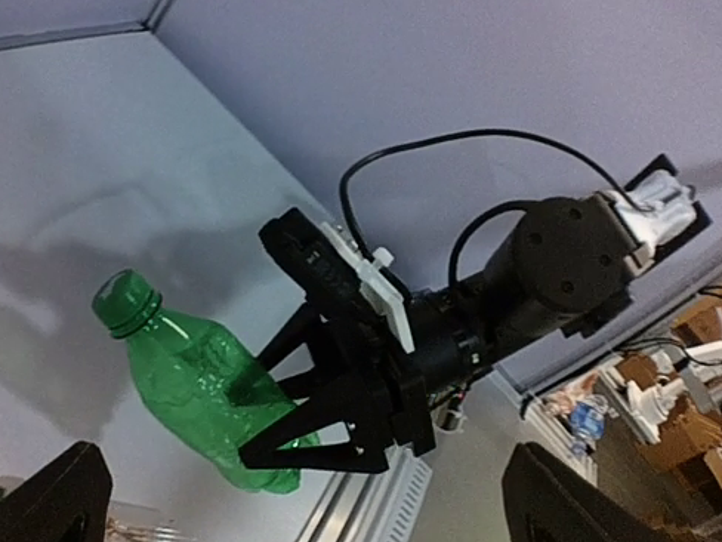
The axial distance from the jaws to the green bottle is 0.120 m.
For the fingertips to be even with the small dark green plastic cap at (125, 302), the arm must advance 0.122 m.
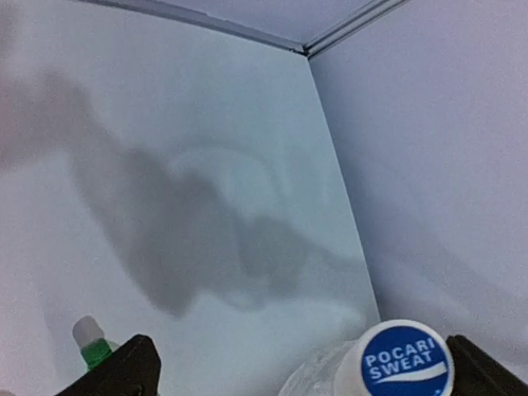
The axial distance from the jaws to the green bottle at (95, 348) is 0.122 m.
